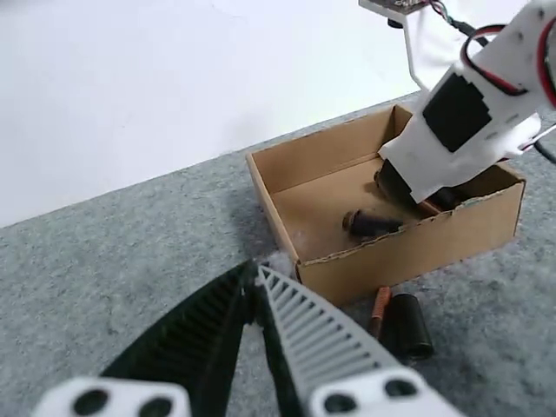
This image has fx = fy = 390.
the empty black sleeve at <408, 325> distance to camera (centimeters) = 22
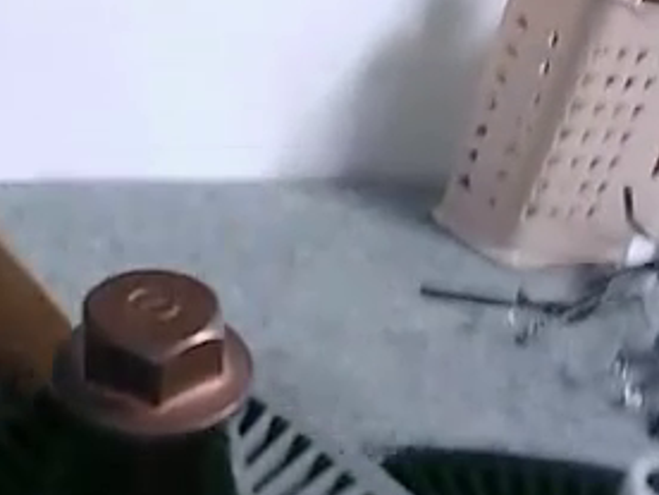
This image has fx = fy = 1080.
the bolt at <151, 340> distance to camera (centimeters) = 12
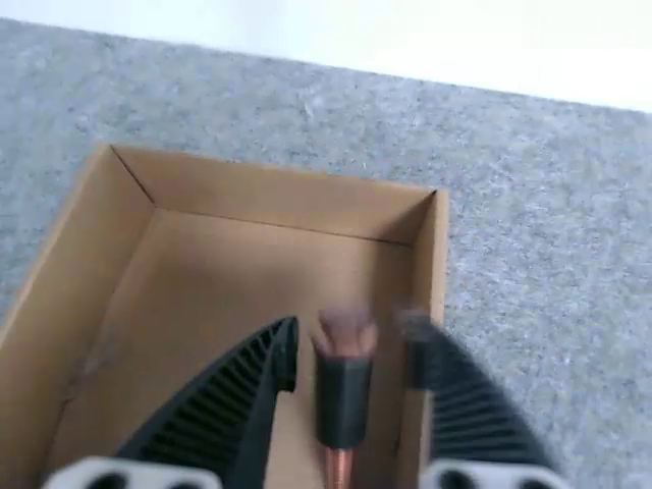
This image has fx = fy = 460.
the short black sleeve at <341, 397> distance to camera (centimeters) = 12
